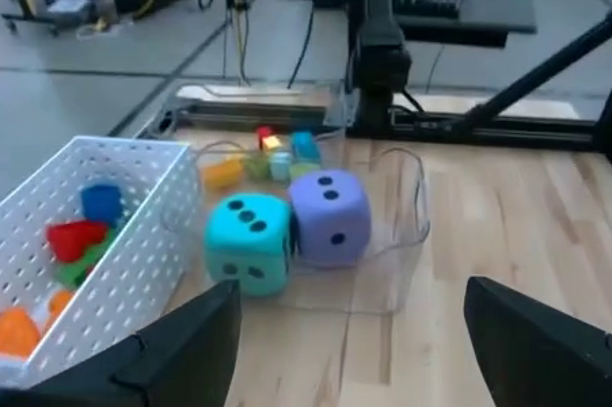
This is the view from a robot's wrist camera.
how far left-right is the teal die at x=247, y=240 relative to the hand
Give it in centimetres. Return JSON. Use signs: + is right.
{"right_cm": -7.7}

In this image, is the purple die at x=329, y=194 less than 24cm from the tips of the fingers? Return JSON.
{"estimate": false}

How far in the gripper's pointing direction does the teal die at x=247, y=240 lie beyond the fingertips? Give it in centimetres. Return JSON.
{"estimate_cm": 29.5}

